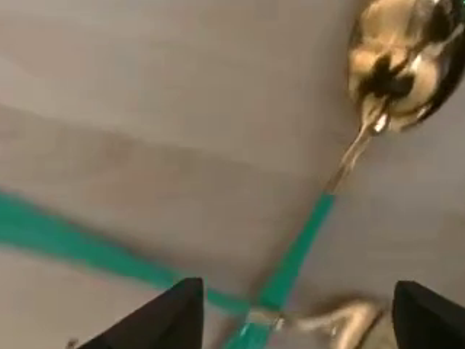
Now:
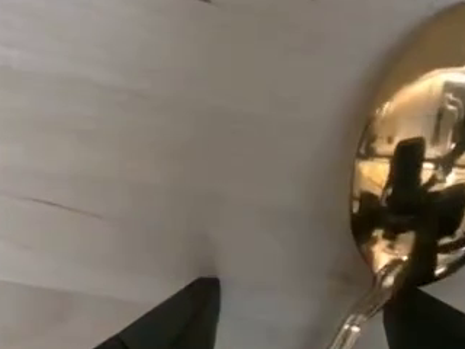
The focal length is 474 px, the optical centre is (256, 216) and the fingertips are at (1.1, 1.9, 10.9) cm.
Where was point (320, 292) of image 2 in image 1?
[315, 148]
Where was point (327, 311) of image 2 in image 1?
[321, 165]
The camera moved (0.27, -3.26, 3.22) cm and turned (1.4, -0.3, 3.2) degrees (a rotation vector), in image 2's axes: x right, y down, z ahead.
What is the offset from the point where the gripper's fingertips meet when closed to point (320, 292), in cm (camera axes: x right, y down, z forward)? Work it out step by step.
In image 1: (315, 148)
Lens distortion: small
Corrected for the turn = (315, 148) rotated by (-1.4, 0.3, -3.2) degrees = (314, 156)
Shift in y = 156 - 292 = -136 px
Pixels from centre = 156 - 216 = -60 px
Depth = (focal length × move down - pixels from centre × move ahead) / shift = (474 × (-3.26) - (-60) × 3.22) / (-136) = (-1545.24 - (-193.2)) / (-136) = -1352.04 / (-136) = 9.9 cm
Right of the camera = (x - centre x) × depth / focal length = (320 - 256) × 9.9 / 474 = 1.3 cm
Down from the camera = (y - centre y) × depth / focal length = (292 - 216) × 9.9 / 474 = 1.6 cm
Offset = (right, down, depth) - fingertips = (1.3, 1.6, 9.9) - (1.1, 1.9, 10.9) = (0.2, -0.3, -1.0) cm
Between the fingers? yes
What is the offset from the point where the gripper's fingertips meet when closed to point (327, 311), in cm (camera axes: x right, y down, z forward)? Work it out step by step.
In image 1: (321, 165)
Lens distortion: small
Corrected for the turn = (321, 165) rotated by (-1.4, 0.3, -3.2) degrees = (321, 173)
Shift in y = 173 - 311 = -138 px
Pixels from centre = 173 - 216 = -43 px
Depth = (focal length × move down - pixels from centre × move ahead) / shift = (474 × (-3.26) - (-43) × 3.22) / (-138) = (-1545.24 - (-138.46)) / (-138) = -1406.78 / (-138) = 10.2 cm
Right of the camera = (x - centre x) × depth / focal length = (327 - 256) × 10.2 / 474 = 1.5 cm
Down from the camera = (y - centre y) × depth / focal length = (311 - 216) × 10.2 / 474 = 2.0 cm
Offset = (right, down, depth) - fingertips = (1.5, 2.0, 10.2) - (1.1, 1.9, 10.9) = (0.4, 0.1, -0.7) cm
Between the fingers? yes
